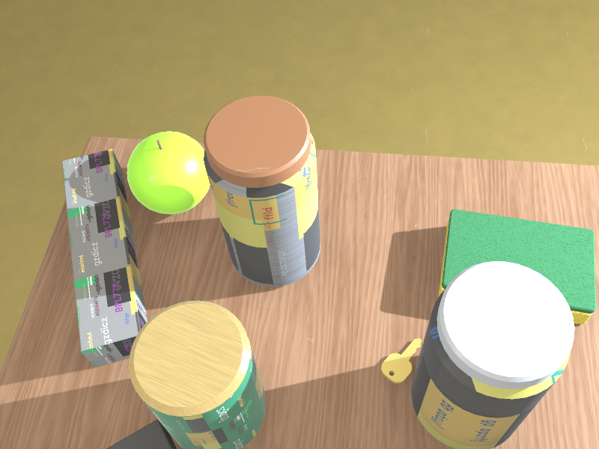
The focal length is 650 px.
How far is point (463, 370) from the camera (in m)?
0.356
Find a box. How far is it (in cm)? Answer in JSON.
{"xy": [102, 257], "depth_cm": 51.9}
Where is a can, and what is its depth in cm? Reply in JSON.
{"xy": [199, 376], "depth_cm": 38.3}
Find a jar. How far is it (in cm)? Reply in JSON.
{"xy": [490, 354], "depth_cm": 34.7}
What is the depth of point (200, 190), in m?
0.549
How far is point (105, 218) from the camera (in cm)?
54.0
